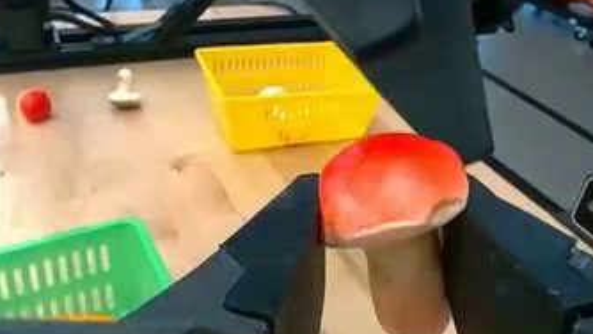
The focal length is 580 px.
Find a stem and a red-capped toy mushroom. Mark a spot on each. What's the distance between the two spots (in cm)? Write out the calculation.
Stem: at (400, 251), depth ≈ 9.5 cm
Red-capped toy mushroom: at (395, 185), depth ≈ 8.7 cm
Offset in the image plane ≈ 1.2 cm
Depth offset = 9.5 - 8.7 = 0.8 cm
Total distance = sqrt(offset in the image plane^2 + depth offset^2) = sqrt(1.2^2 + 0.8^2) = 1.4 cm
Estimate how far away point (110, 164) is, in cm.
45.9
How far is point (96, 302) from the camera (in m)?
0.32
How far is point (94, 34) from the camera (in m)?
0.64
